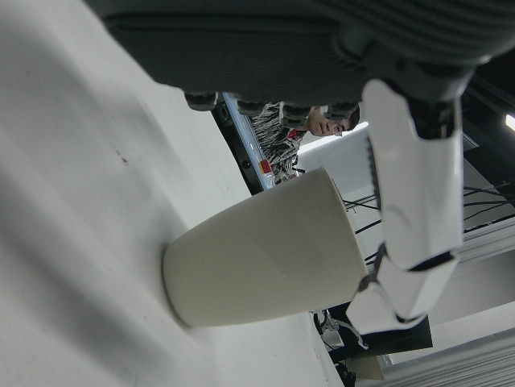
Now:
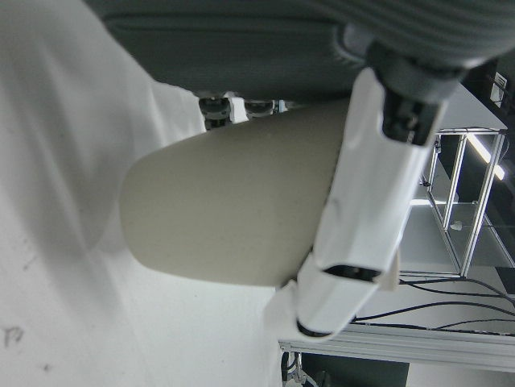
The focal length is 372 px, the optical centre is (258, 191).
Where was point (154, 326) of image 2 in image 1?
[220, 365]
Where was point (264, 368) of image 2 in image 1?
[304, 336]
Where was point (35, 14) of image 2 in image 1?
[43, 185]
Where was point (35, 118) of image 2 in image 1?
[81, 270]
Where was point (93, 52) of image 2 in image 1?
[89, 179]
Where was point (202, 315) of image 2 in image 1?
[247, 329]
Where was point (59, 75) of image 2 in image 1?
[79, 220]
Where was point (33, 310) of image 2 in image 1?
out of view
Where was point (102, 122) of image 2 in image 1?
[119, 232]
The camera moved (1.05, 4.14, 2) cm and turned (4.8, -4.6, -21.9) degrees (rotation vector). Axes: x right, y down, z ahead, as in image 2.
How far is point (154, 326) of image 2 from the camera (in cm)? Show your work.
In image 1: (220, 365)
Lens distortion: small
With the camera's turn undone = (220, 365) rotated by (-4.8, 4.6, 21.9) degrees = (178, 379)
Shift in y = 379 - 326 = 53 px
Pixels from centre = 379 - 191 = 188 px
Depth = (focal length × move down - pixels from centre × move ahead) / shift = (372 × 4.14 - 188 × 2) / 53 = (1540.08 - 376) / 53 = 1164.08 / 53 = 22.0 cm
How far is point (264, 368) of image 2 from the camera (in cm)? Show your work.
In image 1: (304, 336)
Lens distortion: small
With the camera's turn undone = (304, 336) rotated by (-4.8, 4.6, 21.9) degrees = (270, 387)
Shift in y = 387 - 368 = 19 px
Pixels from centre = 387 - 191 = 196 px
Depth = (focal length × move down - pixels from centre × move ahead) / shift = (372 × 4.14 - 196 × 2) / 19 = (1540.08 - 392) / 19 = 1148.08 / 19 = 60.4 cm
